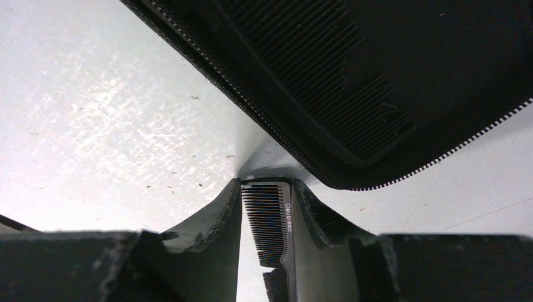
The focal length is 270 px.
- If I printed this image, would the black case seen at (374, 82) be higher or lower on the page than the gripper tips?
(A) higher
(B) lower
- A
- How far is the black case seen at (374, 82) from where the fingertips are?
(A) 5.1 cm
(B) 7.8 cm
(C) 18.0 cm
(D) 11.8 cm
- B
